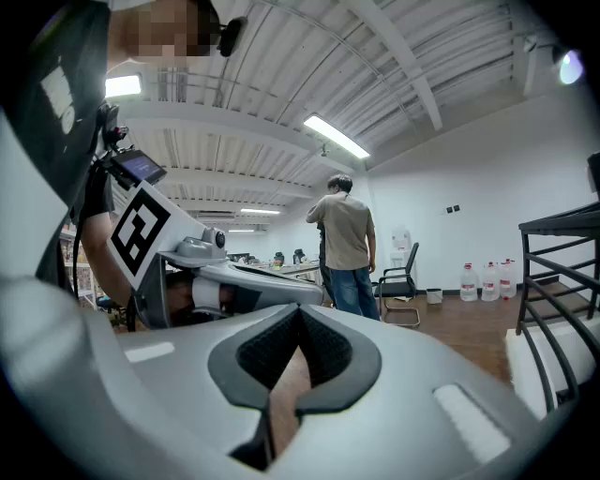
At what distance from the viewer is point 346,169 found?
253.1cm

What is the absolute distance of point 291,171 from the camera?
2975mm

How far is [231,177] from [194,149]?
3.094 ft

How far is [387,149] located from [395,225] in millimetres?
1412

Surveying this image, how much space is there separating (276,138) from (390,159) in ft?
6.598

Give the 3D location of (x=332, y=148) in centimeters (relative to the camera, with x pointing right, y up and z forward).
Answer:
(56.1, 158.5, 225.8)

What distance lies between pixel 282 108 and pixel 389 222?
8.090 feet

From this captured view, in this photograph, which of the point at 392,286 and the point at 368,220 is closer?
the point at 368,220

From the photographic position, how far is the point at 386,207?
233.7 cm

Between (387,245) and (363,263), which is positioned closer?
(363,263)

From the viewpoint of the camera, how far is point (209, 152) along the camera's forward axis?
6.535 feet

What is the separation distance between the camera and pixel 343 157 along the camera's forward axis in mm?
2425

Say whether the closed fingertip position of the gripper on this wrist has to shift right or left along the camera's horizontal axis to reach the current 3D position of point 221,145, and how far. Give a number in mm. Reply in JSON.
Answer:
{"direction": "left", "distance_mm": 1302}

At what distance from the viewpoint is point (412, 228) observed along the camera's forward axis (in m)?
1.992

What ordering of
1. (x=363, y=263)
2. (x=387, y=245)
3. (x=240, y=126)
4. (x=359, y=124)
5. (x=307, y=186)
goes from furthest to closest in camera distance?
(x=307, y=186), (x=387, y=245), (x=359, y=124), (x=240, y=126), (x=363, y=263)

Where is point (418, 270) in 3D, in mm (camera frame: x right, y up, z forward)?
(1924, -542, 1898)

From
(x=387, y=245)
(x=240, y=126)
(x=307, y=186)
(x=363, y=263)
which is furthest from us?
(x=307, y=186)

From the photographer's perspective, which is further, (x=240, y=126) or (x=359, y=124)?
(x=359, y=124)

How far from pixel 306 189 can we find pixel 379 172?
6.254 feet

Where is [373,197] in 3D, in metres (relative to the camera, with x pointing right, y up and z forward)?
(1.410, 0.778, 2.522)

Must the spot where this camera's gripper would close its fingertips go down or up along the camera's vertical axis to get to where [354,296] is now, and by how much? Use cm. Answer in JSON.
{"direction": "down", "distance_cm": 43.4}

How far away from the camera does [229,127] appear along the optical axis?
133.6cm

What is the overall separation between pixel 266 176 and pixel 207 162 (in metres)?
1.291

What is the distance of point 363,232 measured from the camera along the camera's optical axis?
1143 millimetres

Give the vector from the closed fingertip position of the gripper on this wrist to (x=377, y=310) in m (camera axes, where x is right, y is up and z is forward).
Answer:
(0.724, -0.637, 1.044)

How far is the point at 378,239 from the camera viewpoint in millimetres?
2457

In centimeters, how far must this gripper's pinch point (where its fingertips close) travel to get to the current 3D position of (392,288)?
180.7
